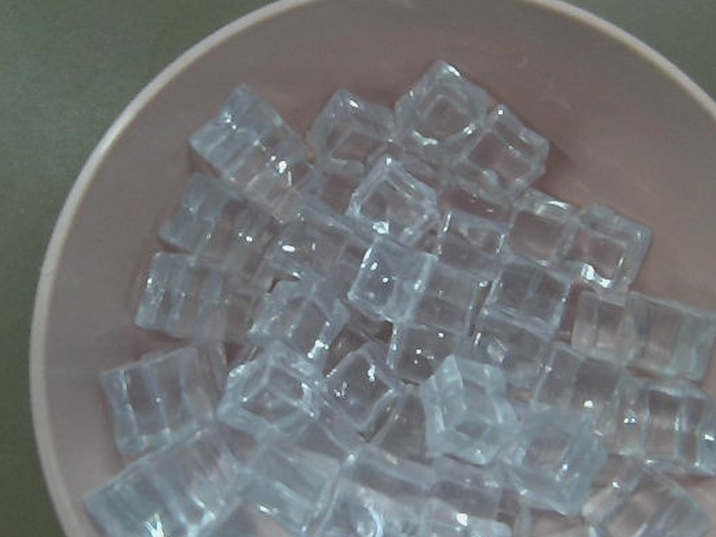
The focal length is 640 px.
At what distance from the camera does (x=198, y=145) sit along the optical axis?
18.7cm

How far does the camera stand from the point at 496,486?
0.193 metres

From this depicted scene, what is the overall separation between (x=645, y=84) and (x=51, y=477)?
0.187 m

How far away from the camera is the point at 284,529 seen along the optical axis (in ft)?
0.561

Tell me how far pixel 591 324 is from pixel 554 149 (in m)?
0.062

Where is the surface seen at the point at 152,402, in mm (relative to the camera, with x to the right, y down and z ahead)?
(-56, 37, 173)

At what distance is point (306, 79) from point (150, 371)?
10.0 cm

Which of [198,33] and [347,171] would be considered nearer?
[347,171]

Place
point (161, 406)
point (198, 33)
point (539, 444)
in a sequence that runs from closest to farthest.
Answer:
point (161, 406) → point (539, 444) → point (198, 33)

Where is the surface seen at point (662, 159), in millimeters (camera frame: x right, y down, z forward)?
(93, -33, 195)

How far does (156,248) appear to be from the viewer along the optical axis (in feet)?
0.630

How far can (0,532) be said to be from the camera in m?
0.231

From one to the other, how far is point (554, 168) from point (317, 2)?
0.329 ft

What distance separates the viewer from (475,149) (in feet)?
0.710

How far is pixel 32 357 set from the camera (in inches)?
5.91

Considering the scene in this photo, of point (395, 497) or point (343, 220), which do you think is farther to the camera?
point (343, 220)

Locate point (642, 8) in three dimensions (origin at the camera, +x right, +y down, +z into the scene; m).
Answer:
(0.132, -0.121, 0.299)

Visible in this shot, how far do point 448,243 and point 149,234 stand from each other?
96mm

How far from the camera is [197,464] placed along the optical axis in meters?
0.171

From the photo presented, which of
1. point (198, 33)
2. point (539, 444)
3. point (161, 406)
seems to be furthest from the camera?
point (198, 33)

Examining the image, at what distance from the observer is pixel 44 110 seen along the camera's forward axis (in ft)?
0.886

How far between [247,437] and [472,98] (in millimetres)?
131

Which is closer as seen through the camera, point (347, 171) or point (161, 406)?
point (161, 406)
